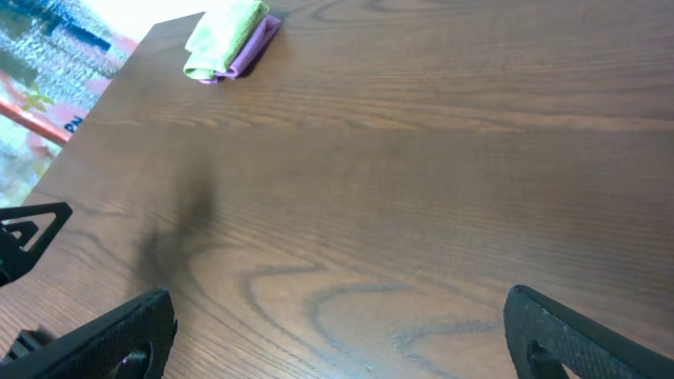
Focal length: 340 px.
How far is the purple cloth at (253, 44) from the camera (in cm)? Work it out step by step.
Real size ≈ 16.8 cm
Opposite edges: (214, 82), (279, 20)
Size in pixels = √((279 - 214)² + (82 - 20)²) = 90 px
Distance from the camera = focal length · real size / size in pixels = 340 · 16.8 / 90 = 63.5 cm
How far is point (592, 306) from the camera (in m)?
0.249
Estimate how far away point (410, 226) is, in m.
0.339
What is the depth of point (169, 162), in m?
0.579
